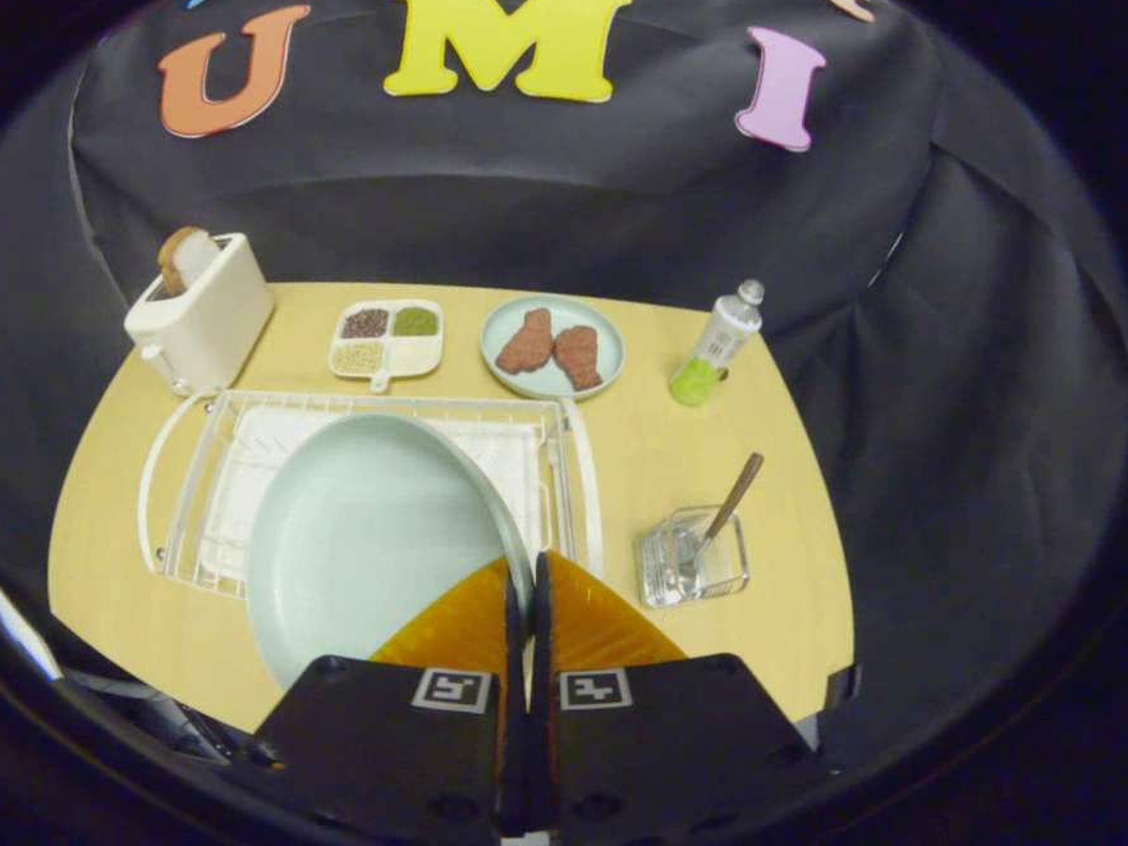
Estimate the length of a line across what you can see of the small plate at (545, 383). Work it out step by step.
Real span ≈ 20.4 cm
Opposite edges: (481, 346), (624, 346)
Span in the image = 624 - 481 = 143 px
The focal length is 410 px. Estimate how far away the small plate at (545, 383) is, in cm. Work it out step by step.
Depth = focal length * real span / span in the image = 410 * 20.4 / 143 = 58.5 cm
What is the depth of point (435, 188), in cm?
57.3
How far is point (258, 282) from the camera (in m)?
0.472
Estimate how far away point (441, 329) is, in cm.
57.2
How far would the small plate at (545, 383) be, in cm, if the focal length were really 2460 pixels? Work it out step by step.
Depth = focal length * real span / span in the image = 2460 * 20.4 / 143 = 350.9 cm
